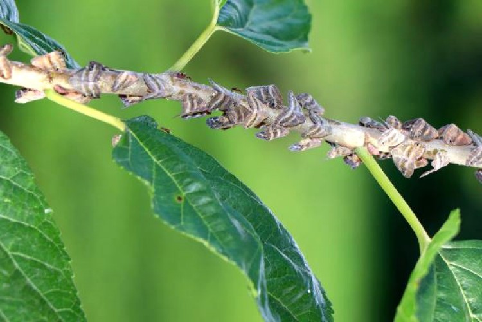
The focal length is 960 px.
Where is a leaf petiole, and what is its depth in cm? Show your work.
Position in the image: (394, 197)
Opposite edges: (360, 147), (428, 243)
Apparent size = sqrt((428 - 360)^2 + (243 - 147)^2) = 118 px
Physical size: about 2.4 cm
Distance from the camera = focal length * physical size / apparent size = 960 * 2.4 / 118 = 19.5 cm
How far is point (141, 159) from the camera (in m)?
0.18
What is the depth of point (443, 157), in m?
0.20
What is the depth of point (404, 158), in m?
0.20
